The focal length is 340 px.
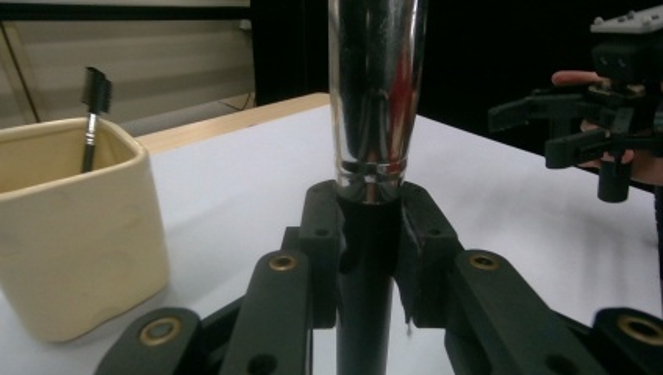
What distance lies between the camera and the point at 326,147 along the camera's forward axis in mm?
475

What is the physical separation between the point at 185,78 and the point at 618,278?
1.676 m

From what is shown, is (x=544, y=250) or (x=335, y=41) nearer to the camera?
(x=335, y=41)

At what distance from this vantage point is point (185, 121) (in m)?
1.657

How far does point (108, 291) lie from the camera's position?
0.206m

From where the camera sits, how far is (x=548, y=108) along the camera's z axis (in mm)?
320

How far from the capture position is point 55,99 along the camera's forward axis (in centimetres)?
119.7

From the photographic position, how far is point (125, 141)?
0.207 m

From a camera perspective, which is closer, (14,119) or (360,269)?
(360,269)

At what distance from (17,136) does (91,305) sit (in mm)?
110

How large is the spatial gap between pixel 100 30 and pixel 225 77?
592mm

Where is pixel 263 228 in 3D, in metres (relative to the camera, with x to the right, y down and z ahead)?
(-0.064, 0.039, 0.317)

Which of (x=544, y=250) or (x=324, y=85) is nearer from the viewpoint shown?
(x=544, y=250)

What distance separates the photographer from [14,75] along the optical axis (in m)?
1.084

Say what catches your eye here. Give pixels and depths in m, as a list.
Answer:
- small black brush (94, 110): 0.220 m
- cream cup (74, 227): 0.173 m

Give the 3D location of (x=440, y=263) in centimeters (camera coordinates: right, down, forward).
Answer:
(2.4, 1.7, 7.4)

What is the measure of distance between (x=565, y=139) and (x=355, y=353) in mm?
237

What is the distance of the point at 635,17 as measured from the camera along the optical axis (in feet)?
0.889
